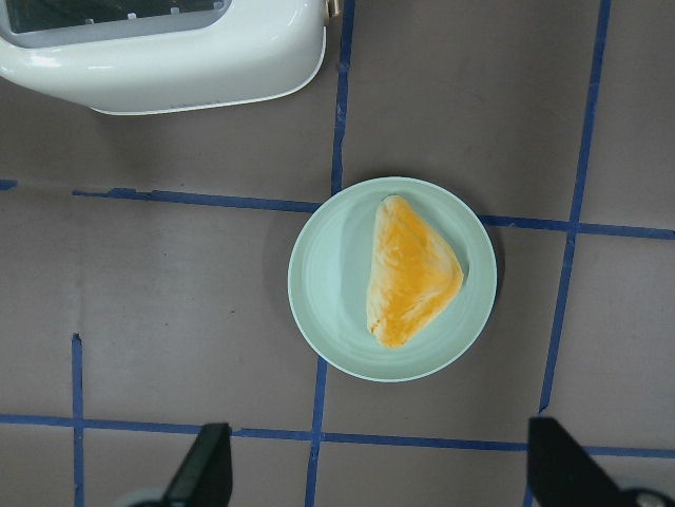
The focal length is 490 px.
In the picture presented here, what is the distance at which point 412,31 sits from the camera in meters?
0.450

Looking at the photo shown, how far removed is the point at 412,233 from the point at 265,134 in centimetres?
16.7

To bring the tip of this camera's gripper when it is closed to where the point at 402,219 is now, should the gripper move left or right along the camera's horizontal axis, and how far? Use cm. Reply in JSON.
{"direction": "right", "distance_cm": 4.2}

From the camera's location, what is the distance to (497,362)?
1.662ft

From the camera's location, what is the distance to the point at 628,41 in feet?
1.504

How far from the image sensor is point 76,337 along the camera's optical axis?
1.596ft

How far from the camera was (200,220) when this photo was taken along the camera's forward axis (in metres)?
0.472

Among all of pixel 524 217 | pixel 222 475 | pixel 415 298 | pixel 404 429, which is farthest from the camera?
pixel 404 429

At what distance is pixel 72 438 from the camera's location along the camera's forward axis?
0.504 m

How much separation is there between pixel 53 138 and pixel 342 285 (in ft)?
1.002

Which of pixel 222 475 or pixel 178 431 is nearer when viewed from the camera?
pixel 222 475

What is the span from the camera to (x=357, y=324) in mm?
489

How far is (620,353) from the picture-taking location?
510 mm

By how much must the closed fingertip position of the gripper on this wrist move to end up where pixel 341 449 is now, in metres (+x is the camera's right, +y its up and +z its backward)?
(-0.014, -0.151, -0.357)

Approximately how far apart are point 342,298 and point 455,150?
0.593 ft

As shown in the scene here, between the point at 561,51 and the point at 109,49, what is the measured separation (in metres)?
0.389

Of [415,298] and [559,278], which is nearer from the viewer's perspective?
[415,298]

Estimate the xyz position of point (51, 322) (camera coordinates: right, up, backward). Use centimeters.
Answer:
(-29.1, -7.2, -48.3)

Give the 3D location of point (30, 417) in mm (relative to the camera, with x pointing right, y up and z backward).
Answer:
(-323, -172, -498)

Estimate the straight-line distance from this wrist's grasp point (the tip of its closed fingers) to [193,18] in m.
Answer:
0.264

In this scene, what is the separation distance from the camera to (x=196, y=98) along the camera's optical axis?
39.7cm

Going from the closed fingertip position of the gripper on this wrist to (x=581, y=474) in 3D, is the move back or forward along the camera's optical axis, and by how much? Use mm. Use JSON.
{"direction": "back", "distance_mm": 45}

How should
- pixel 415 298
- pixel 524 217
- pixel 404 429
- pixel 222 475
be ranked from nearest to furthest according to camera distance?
pixel 222 475 < pixel 415 298 < pixel 524 217 < pixel 404 429

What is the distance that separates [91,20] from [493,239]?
0.382 metres

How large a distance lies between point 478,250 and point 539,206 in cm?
7.7

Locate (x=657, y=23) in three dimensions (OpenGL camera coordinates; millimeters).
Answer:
(296, 214, -457)
